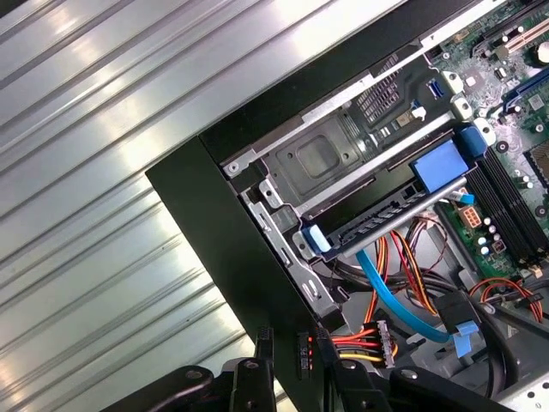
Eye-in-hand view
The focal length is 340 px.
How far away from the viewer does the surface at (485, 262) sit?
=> Measured from the camera, the surface at (485, 262) is 340 millimetres away.
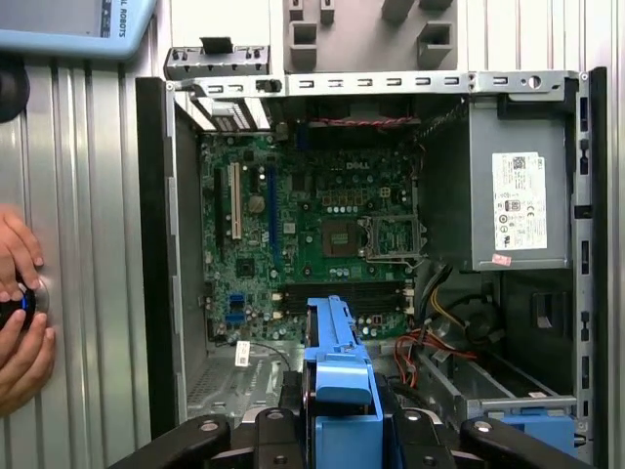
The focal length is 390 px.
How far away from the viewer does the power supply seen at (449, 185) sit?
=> Measured from the camera, the power supply seen at (449, 185) is 355 millimetres away.
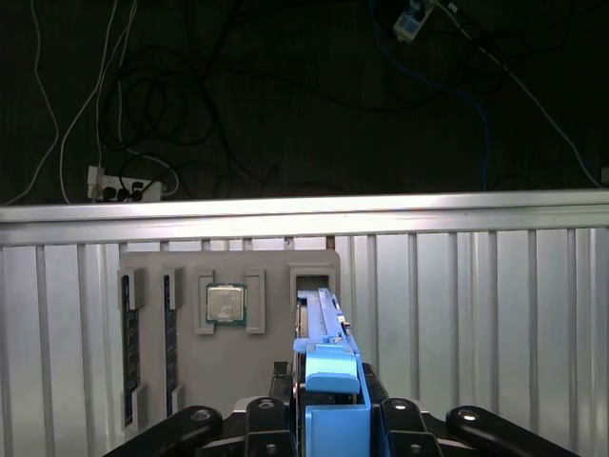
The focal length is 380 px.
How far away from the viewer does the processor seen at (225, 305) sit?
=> Measured from the camera, the processor seen at (225, 305) is 343 millimetres away.
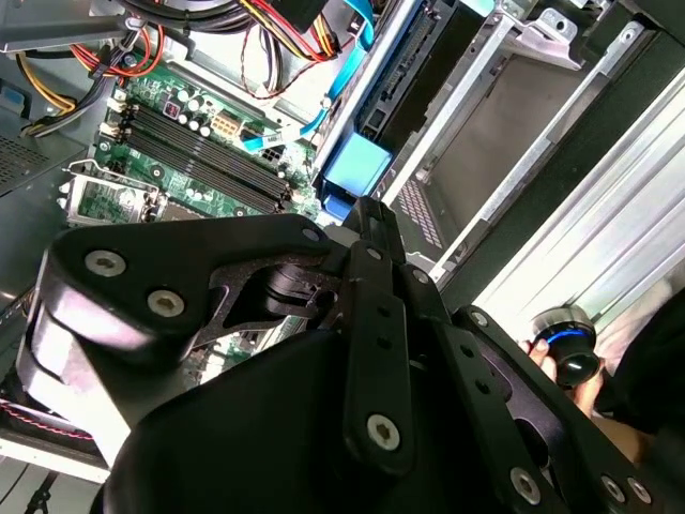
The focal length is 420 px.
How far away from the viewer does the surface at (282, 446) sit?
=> Measured from the camera, the surface at (282, 446) is 64 millimetres away.
